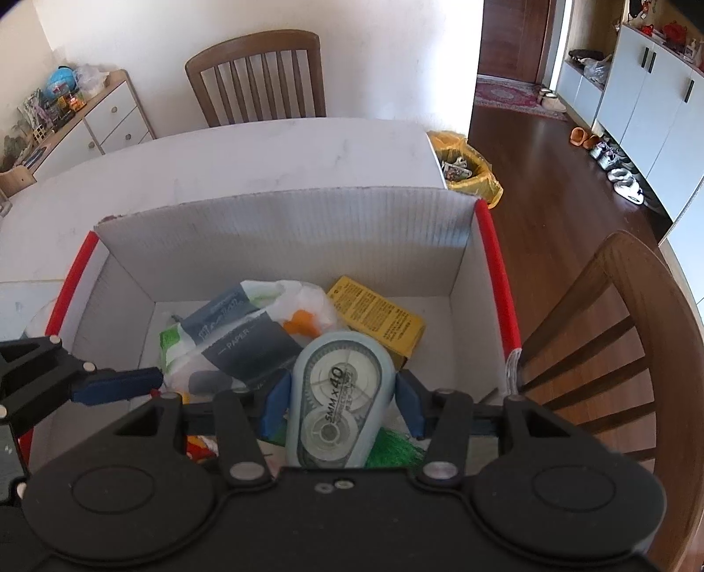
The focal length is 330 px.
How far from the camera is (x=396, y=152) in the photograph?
0.371 metres

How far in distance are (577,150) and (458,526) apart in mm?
2431

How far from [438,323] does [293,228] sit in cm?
13.2

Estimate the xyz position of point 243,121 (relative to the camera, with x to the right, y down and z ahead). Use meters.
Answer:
(-0.374, -0.656, 1.030)

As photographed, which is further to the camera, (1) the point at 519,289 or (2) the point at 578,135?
(2) the point at 578,135

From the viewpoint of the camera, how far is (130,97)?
0.897m

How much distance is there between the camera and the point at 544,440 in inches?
2.37

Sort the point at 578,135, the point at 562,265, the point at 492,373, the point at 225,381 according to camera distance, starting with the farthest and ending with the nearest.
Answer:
1. the point at 578,135
2. the point at 562,265
3. the point at 225,381
4. the point at 492,373

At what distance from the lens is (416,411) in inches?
3.98

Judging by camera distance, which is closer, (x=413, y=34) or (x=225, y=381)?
(x=225, y=381)

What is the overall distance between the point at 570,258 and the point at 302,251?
140.3 cm

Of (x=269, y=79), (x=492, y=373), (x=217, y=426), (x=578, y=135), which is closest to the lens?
(x=217, y=426)

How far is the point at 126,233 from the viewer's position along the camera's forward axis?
0.666 ft

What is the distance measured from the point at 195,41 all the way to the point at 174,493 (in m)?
1.300

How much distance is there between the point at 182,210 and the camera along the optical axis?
0.622 ft

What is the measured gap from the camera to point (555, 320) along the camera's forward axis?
0.416 meters

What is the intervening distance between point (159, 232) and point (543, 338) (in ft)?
1.744

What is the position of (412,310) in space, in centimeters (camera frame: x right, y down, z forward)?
(5.3, 0.8, 25.7)

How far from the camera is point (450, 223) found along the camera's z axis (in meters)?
0.189

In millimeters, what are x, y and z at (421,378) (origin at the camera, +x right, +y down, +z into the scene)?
(55, 57, 229)

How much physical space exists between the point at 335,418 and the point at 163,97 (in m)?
1.406

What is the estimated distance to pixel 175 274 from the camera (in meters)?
0.246

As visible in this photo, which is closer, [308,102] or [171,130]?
[308,102]
